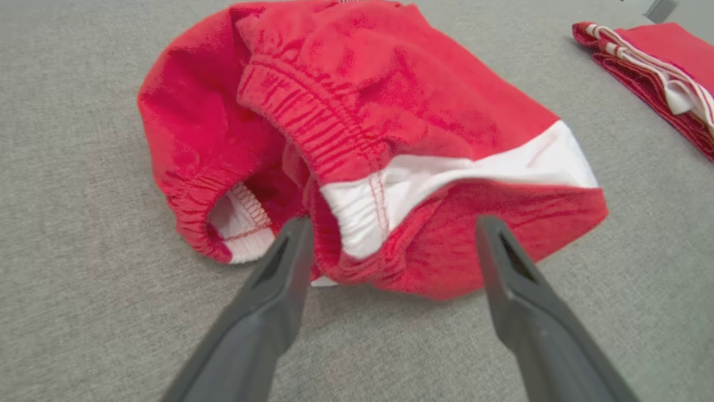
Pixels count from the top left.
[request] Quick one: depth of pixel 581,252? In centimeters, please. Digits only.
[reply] 22.3
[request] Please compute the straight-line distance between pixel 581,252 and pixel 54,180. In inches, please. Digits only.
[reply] 10.5
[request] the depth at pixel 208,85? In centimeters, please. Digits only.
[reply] 17.2
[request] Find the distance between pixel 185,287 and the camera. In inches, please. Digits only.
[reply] 7.0
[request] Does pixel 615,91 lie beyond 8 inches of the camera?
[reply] yes
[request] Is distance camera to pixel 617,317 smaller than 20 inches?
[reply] yes
